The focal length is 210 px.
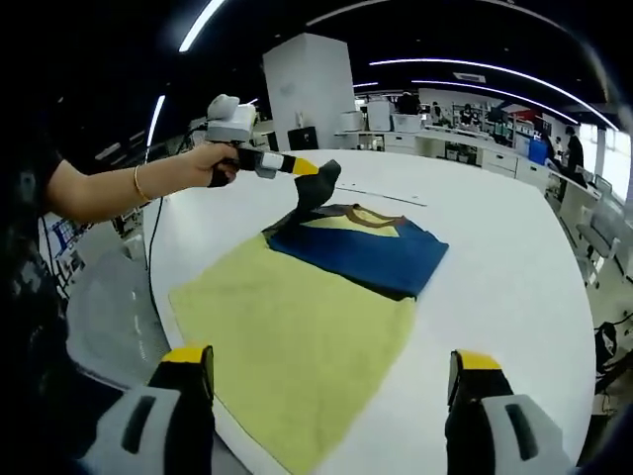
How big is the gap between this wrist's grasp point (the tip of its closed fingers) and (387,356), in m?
0.102

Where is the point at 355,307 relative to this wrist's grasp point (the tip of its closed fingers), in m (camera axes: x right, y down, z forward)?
(0.024, 0.013, 0.131)

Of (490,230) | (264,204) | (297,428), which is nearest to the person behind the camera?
(297,428)

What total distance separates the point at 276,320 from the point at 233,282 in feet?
0.397

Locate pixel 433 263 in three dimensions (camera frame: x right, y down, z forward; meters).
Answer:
(0.162, 0.016, 0.291)

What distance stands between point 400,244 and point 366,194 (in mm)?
255

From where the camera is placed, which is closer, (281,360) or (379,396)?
(379,396)

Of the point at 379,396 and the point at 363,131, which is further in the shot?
the point at 363,131

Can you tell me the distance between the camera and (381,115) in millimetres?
2009

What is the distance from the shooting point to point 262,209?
56.7 cm

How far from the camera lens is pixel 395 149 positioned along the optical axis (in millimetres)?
2090

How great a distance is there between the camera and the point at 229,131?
224 millimetres

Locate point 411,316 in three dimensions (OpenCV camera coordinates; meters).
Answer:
(0.102, 0.076, 0.230)

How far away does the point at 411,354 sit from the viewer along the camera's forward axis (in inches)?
7.60

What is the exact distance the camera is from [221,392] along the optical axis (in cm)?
17.5

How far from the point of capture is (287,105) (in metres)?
2.548

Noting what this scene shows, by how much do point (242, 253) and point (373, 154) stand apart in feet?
2.873

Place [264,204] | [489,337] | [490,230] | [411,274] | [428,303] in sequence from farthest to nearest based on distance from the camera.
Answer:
[264,204], [490,230], [411,274], [428,303], [489,337]

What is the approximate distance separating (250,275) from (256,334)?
0.402ft

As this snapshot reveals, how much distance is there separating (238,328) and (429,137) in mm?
2355

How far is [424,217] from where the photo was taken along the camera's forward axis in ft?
1.372

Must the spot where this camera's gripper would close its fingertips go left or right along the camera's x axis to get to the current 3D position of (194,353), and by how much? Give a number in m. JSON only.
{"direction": "left", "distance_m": 0.078}

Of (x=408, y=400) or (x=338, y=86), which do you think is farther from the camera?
(x=338, y=86)

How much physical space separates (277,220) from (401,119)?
223.4 cm

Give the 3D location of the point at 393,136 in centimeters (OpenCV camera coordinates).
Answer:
(74.0, -132.4, 200.7)

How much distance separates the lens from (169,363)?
6.7 cm

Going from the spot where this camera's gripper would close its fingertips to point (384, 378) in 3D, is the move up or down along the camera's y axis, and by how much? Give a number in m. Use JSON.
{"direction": "down", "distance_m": 0.070}
